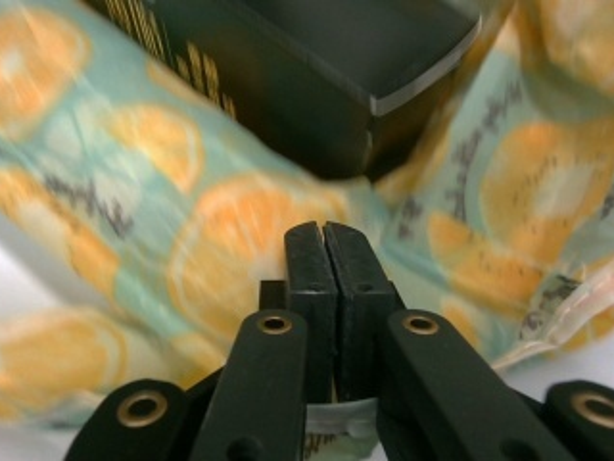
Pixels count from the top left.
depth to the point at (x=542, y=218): 12 cm
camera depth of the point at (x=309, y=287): 8 cm
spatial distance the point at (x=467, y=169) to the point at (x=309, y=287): 7 cm
